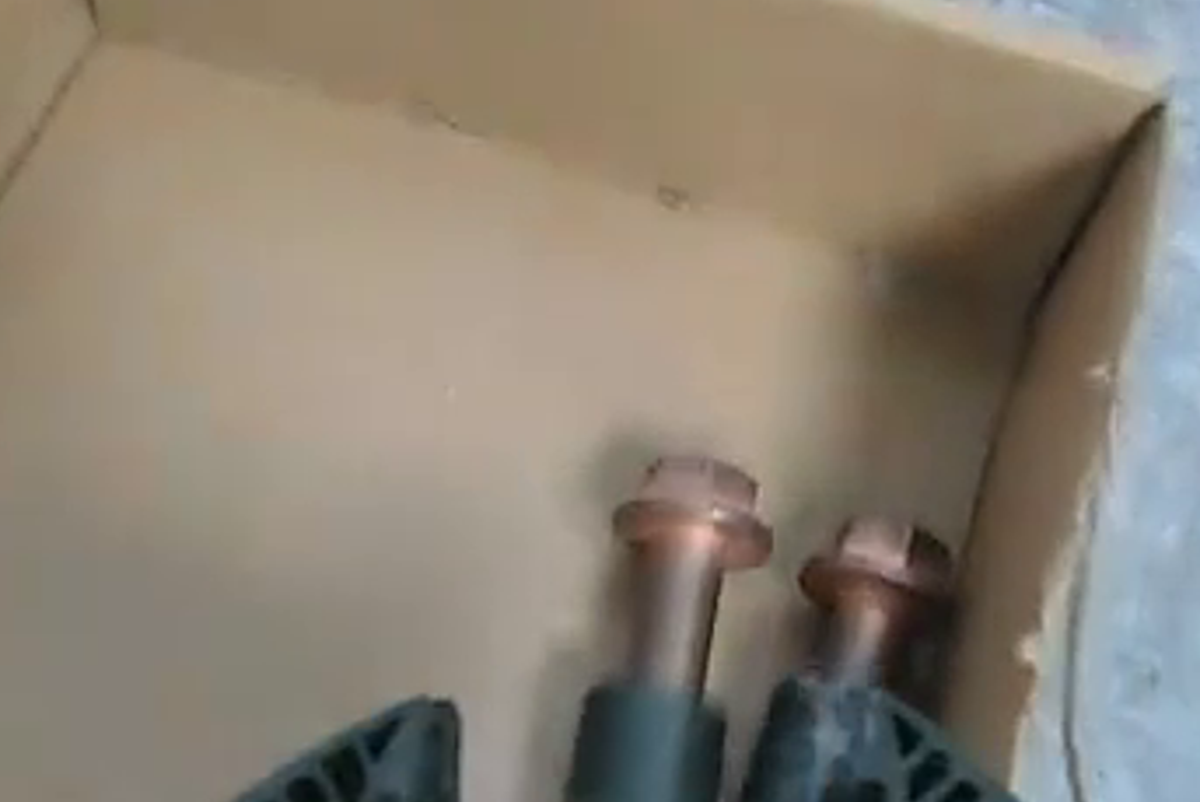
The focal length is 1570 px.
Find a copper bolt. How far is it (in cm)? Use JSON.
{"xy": [690, 527], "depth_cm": 19.7}
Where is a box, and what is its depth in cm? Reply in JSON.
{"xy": [162, 344], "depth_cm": 22.2}
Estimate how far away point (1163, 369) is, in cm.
22.6
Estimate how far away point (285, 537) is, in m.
0.211
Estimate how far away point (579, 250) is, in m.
0.230
